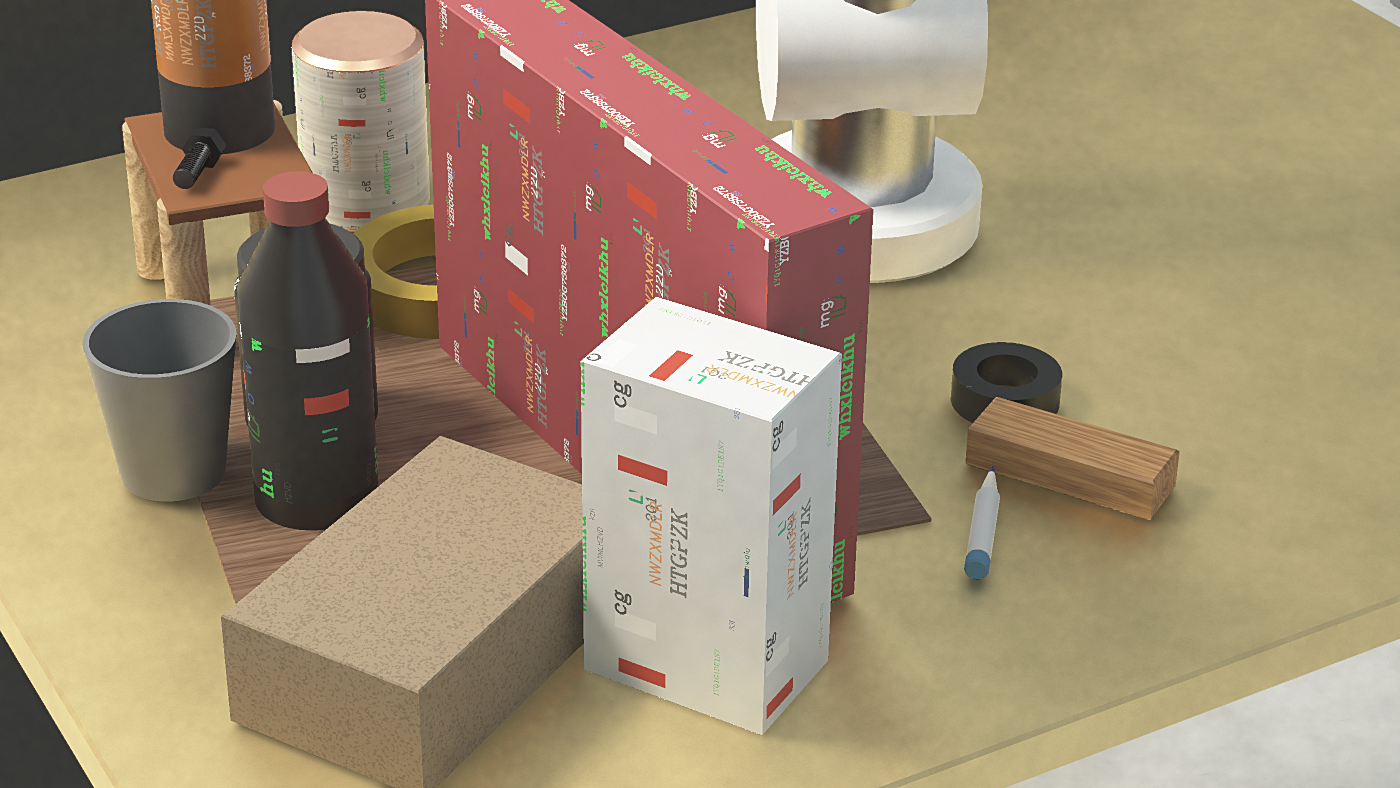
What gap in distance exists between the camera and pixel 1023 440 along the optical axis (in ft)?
4.793

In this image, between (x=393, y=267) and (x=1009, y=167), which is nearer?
(x=393, y=267)

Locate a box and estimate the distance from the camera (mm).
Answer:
(708,511), 1251 mm

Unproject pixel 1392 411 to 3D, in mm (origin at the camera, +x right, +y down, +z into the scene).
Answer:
(364, 9, 1532)

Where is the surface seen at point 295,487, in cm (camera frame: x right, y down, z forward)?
(-19.6, 4.5, 141.2)

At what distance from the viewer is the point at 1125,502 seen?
56.89 inches

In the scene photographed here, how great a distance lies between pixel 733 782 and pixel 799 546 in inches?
4.20

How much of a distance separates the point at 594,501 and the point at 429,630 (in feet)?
0.303

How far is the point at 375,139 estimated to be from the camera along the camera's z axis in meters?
1.643

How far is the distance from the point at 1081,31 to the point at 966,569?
0.627 m

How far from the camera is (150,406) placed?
1.404 meters

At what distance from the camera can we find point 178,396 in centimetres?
140.3

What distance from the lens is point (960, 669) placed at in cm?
134.1

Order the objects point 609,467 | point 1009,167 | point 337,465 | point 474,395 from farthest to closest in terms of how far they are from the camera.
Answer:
point 1009,167 → point 474,395 → point 337,465 → point 609,467

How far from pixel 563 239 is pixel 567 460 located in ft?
0.420

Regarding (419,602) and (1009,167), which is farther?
(1009,167)

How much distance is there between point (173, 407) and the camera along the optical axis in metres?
1.406

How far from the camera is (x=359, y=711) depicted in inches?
49.19
